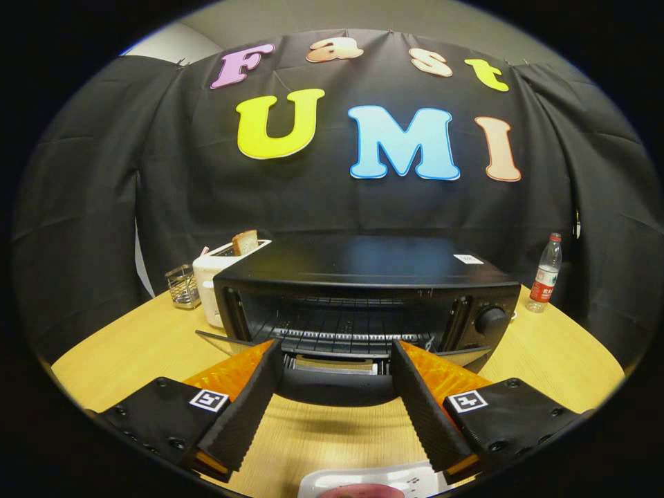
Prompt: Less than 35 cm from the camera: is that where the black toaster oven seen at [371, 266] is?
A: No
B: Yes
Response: B

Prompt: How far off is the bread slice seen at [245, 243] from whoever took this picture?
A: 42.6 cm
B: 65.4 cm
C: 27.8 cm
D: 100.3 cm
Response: A

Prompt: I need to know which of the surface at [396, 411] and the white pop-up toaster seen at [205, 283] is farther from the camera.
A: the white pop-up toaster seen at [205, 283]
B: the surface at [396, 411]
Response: A

